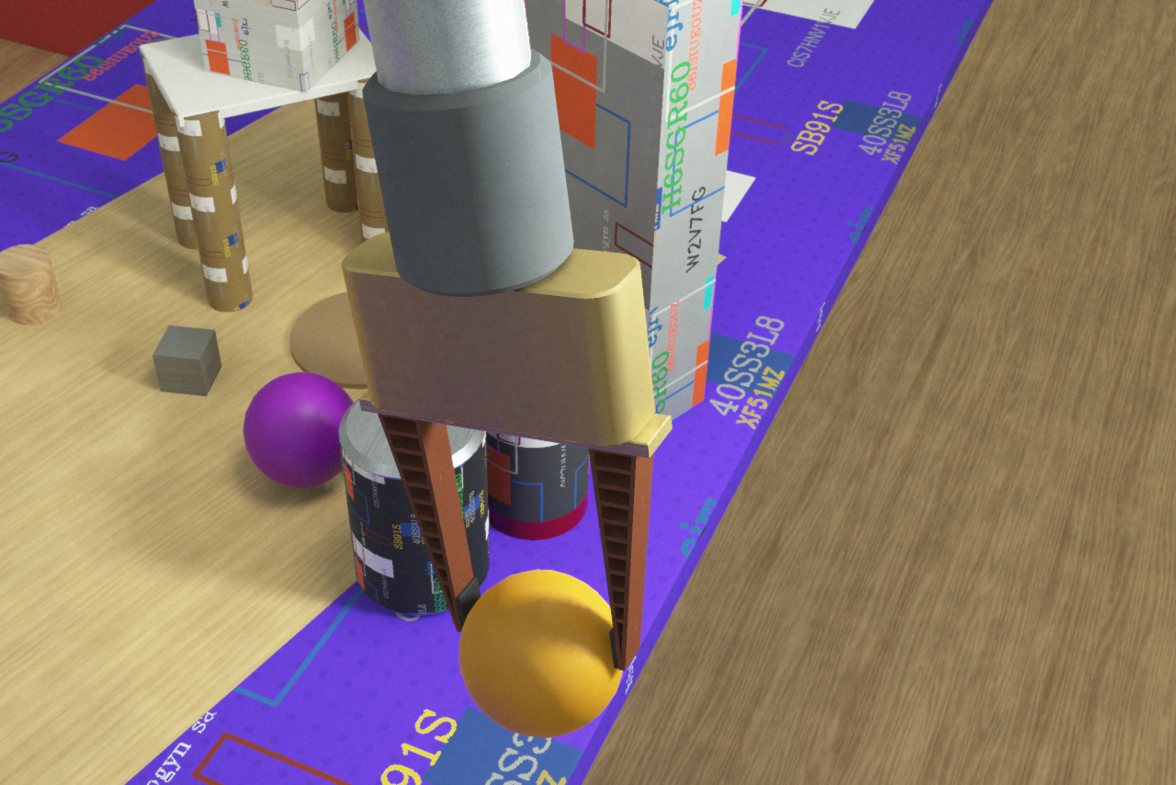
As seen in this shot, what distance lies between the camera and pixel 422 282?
47.5 centimetres

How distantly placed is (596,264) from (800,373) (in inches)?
77.23

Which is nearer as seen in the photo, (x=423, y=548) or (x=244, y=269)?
(x=423, y=548)

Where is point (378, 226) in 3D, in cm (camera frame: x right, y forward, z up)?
(-14.3, 99.5, 11.3)

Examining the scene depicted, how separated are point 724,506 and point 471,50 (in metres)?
0.491

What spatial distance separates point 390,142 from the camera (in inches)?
17.82

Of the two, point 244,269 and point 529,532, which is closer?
point 529,532

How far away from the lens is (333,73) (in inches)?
36.51

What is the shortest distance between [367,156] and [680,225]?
0.842 ft

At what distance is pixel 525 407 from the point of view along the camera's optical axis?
0.500 metres

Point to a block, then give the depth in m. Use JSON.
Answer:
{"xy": [187, 360], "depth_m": 0.898}

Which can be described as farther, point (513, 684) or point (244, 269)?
point (244, 269)

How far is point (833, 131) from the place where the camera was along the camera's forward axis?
1176 mm

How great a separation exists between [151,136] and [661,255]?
0.528 meters

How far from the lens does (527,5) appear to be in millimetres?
787

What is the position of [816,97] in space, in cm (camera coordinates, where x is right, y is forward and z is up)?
(19.0, 121.7, 24.6)

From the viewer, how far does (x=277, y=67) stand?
0.902 m

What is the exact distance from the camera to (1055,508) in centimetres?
218.9
